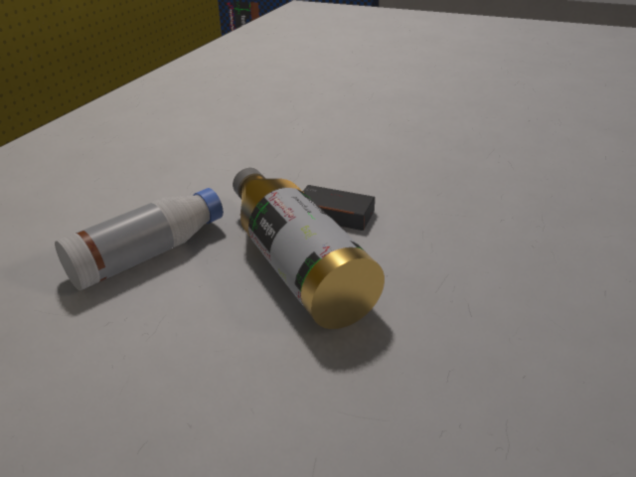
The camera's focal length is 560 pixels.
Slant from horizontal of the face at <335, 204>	1°
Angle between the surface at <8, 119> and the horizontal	90°
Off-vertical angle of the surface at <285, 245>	38°
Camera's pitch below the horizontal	35°
